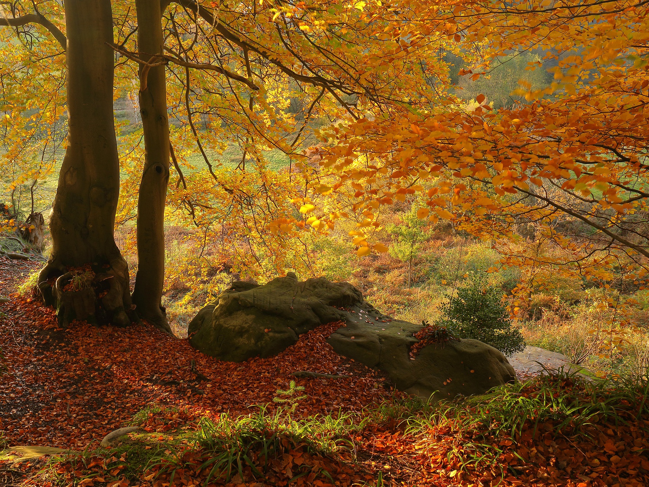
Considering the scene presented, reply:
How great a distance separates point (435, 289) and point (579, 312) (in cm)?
450

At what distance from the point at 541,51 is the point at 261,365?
108 feet

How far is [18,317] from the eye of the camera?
15.6 ft

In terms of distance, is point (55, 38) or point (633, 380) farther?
point (55, 38)

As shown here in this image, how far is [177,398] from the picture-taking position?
3.61 metres

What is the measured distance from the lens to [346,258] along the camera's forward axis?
43.1ft

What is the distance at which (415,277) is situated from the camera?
1482 cm

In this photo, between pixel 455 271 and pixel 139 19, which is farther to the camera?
pixel 455 271

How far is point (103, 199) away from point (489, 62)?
4854 millimetres

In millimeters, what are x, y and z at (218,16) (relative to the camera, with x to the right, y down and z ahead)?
(-1187, -2536, 4133)

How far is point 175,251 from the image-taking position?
13.5 metres

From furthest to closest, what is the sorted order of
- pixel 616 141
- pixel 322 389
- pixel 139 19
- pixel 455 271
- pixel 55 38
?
pixel 455 271
pixel 55 38
pixel 139 19
pixel 322 389
pixel 616 141

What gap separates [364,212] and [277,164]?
24.7 meters

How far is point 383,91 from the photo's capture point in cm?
419

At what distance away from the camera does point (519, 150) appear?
6.52 ft

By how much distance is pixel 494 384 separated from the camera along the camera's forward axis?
4.42m

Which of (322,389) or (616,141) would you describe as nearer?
(616,141)

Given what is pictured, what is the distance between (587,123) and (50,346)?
5483 mm

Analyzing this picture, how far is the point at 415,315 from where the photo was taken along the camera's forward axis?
443 inches

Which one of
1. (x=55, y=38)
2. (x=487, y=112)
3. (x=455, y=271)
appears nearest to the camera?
(x=487, y=112)

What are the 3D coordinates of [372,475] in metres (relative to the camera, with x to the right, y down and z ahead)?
(0.26, 1.27, 2.04)

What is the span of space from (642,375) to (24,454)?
3.89 meters

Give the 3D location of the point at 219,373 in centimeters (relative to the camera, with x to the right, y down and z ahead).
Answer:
(-121, 148, 423)
